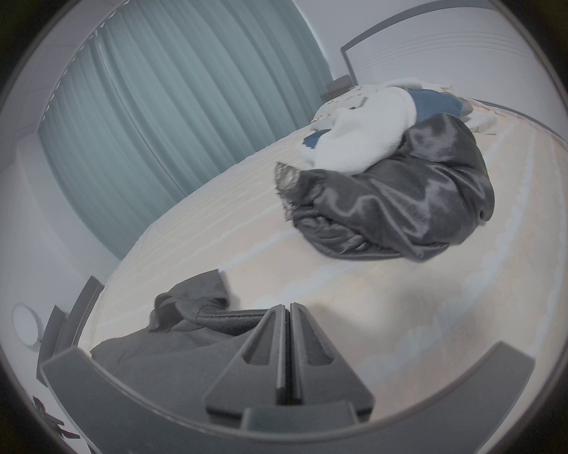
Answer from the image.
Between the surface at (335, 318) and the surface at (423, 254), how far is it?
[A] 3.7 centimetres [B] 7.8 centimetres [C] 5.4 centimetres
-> B
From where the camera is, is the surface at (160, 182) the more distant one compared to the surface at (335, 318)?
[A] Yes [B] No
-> A
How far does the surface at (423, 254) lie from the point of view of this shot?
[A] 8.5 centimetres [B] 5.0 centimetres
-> A
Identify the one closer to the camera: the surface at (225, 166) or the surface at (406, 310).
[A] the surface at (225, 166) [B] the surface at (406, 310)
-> B
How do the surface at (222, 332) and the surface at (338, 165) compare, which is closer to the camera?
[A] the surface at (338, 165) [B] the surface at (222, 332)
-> B
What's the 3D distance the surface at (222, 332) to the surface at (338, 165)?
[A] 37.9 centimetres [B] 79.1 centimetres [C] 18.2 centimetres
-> C
